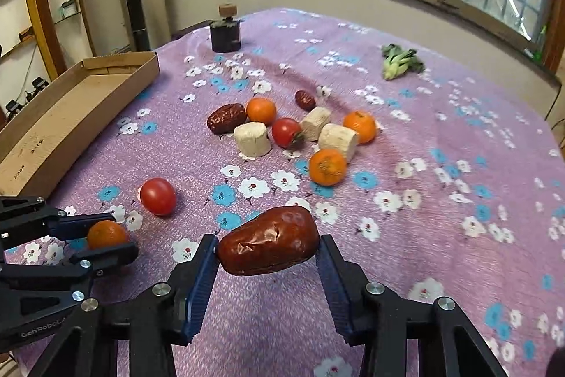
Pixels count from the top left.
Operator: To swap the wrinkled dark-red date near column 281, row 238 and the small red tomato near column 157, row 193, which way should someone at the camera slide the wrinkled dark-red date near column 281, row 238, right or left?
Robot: left
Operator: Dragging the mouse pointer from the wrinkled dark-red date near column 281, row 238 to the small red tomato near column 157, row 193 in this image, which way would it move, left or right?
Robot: left
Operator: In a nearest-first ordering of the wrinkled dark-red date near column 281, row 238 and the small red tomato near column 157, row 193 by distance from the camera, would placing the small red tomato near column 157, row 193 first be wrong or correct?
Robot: wrong
